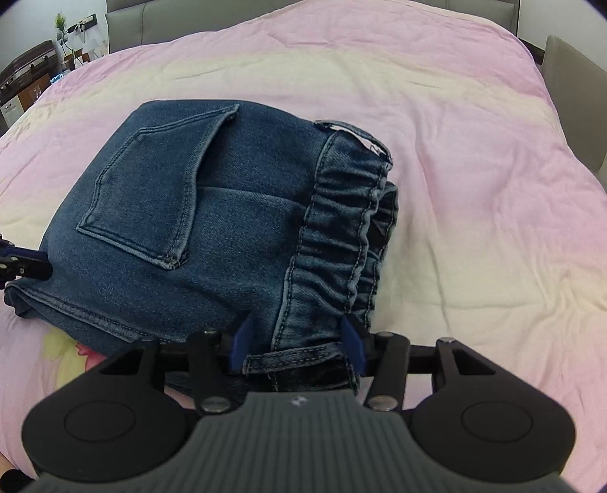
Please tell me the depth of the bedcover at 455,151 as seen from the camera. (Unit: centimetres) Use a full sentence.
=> Looking through the camera, the bedcover at 455,151 is about 26 centimetres away.
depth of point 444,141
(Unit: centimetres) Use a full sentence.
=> Point 444,141 lies at roughly 27 centimetres from the camera.
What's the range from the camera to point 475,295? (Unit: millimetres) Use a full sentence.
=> From the lens, point 475,295 is about 171 millimetres away.
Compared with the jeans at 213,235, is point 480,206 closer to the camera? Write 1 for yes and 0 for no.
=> 0
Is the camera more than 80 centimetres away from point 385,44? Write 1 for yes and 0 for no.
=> 0
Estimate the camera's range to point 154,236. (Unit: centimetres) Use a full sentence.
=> The z-distance from the camera to point 154,236 is 14 centimetres.
